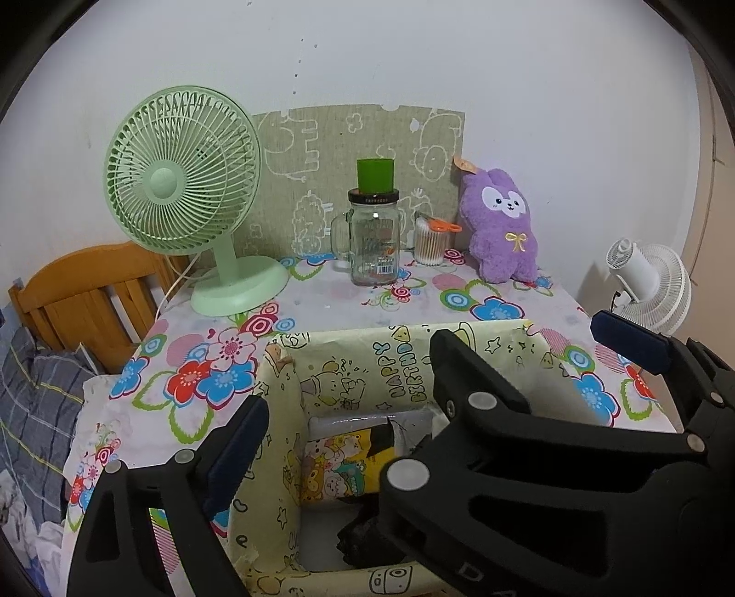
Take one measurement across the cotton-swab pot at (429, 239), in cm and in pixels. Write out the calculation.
Physical span ≈ 5.8 cm
Edges: (414, 240), (448, 243)
Apparent span = √((448 − 414)² + (243 − 240)²) = 34 px
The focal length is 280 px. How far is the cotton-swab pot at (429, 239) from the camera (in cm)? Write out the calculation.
Depth = focal length × physical span / apparent span = 280 × 5.8 / 34 = 47.8 cm
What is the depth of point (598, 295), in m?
0.68
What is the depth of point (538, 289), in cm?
42.0
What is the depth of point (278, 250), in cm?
51.8
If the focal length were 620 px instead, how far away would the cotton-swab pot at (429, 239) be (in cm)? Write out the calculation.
Depth = focal length × physical span / apparent span = 620 × 5.8 / 34 = 105.8 cm
